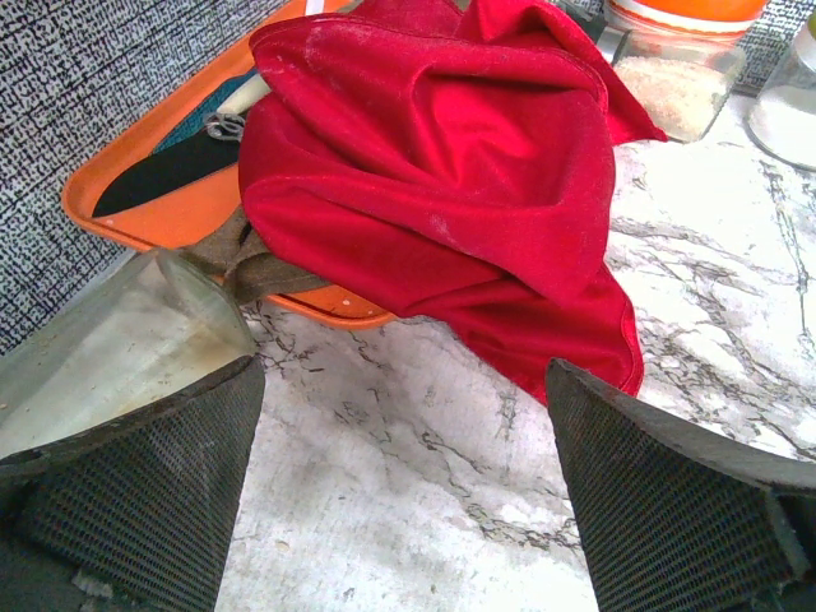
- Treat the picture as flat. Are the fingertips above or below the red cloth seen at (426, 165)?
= below
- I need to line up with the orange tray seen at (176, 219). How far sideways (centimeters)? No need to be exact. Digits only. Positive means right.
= -13
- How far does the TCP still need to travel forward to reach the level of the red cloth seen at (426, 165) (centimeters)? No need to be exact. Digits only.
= 14
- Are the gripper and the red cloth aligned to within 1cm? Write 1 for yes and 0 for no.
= 0
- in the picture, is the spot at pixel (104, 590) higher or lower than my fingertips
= lower
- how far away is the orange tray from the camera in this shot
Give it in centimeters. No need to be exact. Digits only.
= 29
